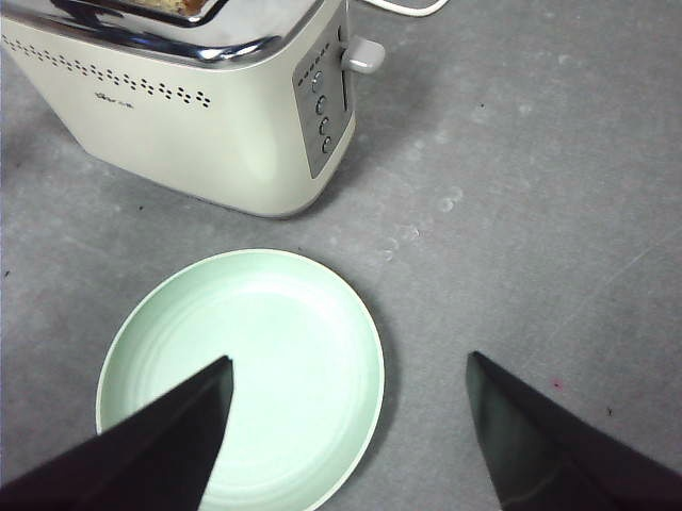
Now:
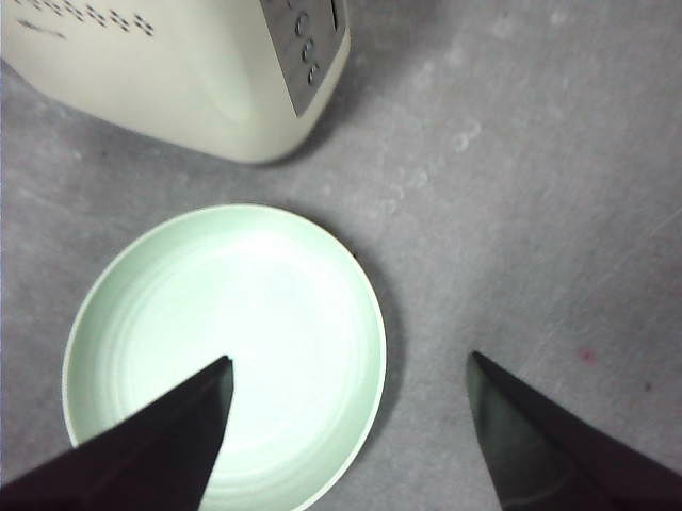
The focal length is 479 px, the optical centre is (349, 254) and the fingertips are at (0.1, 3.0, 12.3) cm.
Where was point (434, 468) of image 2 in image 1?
[425, 483]
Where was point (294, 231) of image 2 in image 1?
[305, 272]
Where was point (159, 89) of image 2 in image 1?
[202, 151]
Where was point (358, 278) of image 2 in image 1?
[360, 312]
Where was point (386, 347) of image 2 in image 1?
[384, 371]
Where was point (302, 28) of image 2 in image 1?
[321, 107]
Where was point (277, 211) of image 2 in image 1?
[291, 255]
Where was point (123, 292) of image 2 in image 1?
[153, 323]
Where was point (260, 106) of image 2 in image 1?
[283, 169]
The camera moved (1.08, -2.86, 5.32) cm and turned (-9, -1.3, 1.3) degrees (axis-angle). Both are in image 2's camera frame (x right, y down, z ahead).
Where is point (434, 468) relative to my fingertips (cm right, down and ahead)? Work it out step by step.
Same point in image 1: (425, 483)
Lens distortion: small
Corrected for the turn = (425, 483) rotated by (9, 1.3, -1.3) degrees = (435, 395)
Parallax in y = 395 - 468 = -73 px
Pixels from centre = 395 - 254 = 141 px
Depth = (focal length * move down - pixels from centre * move ahead) / parallax = (479 * (-2.86) - 141 * 5.32) / (-73) = (-1369.94 - 750.12) / (-73) = -2120.06 / (-73) = 29.0 cm
Right of the camera = (x - centre x) * depth / focal length = (434 - 349) * 29.0 / 479 = 5.1 cm
Down from the camera = (y - centre y) * depth / focal length = (468 - 254) * 29.0 / 479 = 13.0 cm
From the fingertips = (right, down, depth) - fingertips = (5.1, 13.0, 29.0) - (0.1, 3.0, 12.3) = (5.0, 10.0, 16.7) cm
Would closing now pinch that exact spot? no
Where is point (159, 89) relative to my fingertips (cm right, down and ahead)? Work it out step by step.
Same point in image 1: (202, 151)
Lens distortion: small
Corrected for the turn = (202, 151) rotated by (9, 1.3, -1.3) degrees = (204, 73)
Parallax in x = 204 - 159 = 45 px
Pixels from centre = 204 - 349 = -145 px
Depth = (focal length * move right - pixels from centre * move ahead) / parallax = (479 * 1.08 - (-145) * 5.32) / 45 = (517.32 - (-771.4)) / 45 = 1288.72 / 45 = 28.6 cm
Right of the camera = (x - centre x) * depth / focal length = (159 - 349) * 28.6 / 479 = -11.3 cm
Down from the camera = (y - centre y) * depth / focal length = (89 - 254) * 28.6 / 479 = -9.9 cm
From the fingertips = (right, down, depth) - fingertips = (-11.3, -9.9, 28.6) - (0.1, 3.0, 12.3) = (-11.4, -12.9, 16.3) cm
Would closing now pinch that exact spot? no
